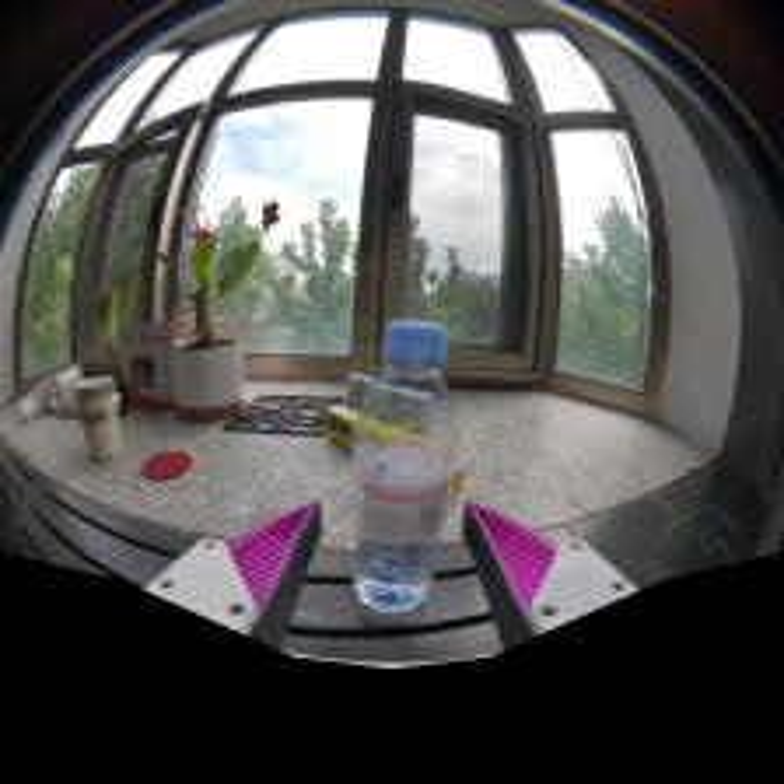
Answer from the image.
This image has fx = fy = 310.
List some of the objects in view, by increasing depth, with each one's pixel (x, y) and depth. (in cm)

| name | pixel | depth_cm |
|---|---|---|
| clear plastic water bottle | [407, 428] | 15.4 |
| red round coaster | [166, 463] | 35.7 |
| yellow box | [341, 421] | 48.8 |
| green potted plant | [208, 369] | 52.3 |
| white flower pot | [208, 379] | 52.8 |
| red and white box | [145, 351] | 54.8 |
| black patterned mat | [267, 414] | 61.1 |

